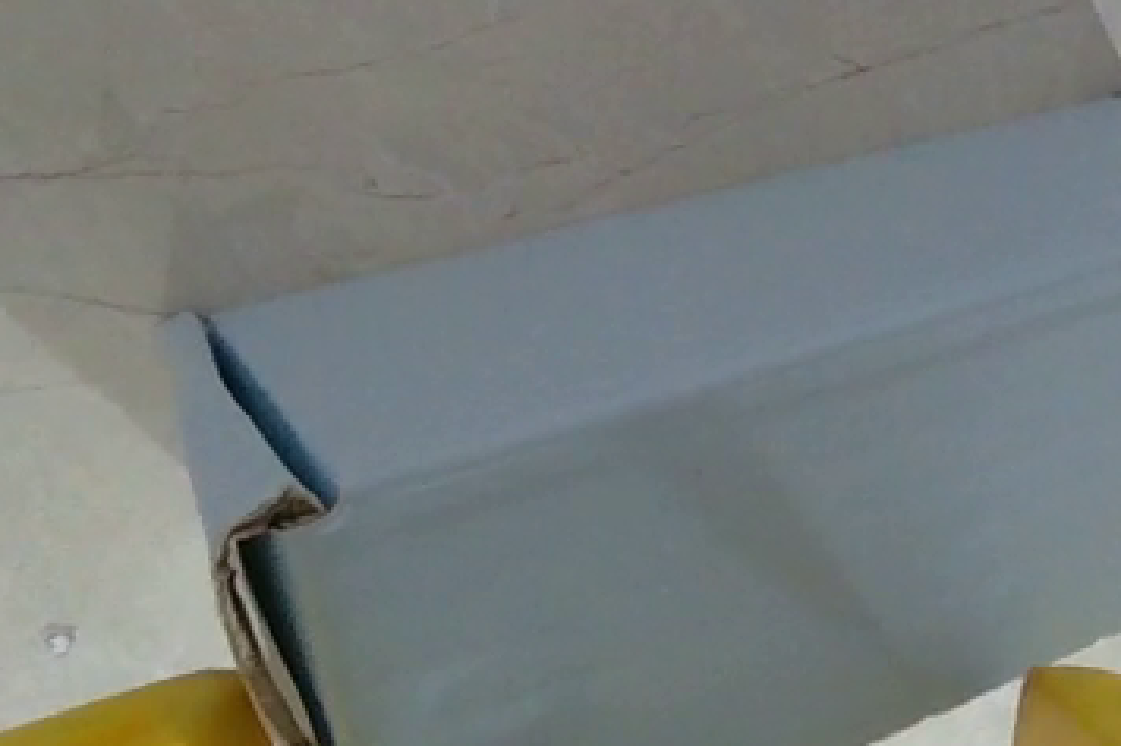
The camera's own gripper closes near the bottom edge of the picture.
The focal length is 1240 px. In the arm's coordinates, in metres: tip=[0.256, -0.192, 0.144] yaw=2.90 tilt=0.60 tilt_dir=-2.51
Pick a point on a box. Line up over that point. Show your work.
Box: pixel (618, 517)
Going straight down, the gripper lands at: (641, 736)
Error right in the picture ≈ -0.005 m
Error up in the picture ≈ 0.018 m
Picture right, in the arm's axes = (cos(yaw), sin(yaw)) = (cos(2.90), sin(2.90)) = (-0.971, 0.239)
Picture up, in the arm's axes = (-sin(yaw), cos(yaw)) = (-0.239, -0.971)
Move = error right × picture right + error up × picture up = -0.005 × (-0.971, 0.239) + 0.018 × (-0.239, -0.971) = (0.001, -0.019) m
New position = tip + move = (0.256, -0.192) + (0.001, -0.019) = (0.257, -0.211) m
Length of the move = √(0.001² + (-0.019)²) = 0.019 m
Lined up already (within 0.02 m)? 0.019 < 0.02, so yes
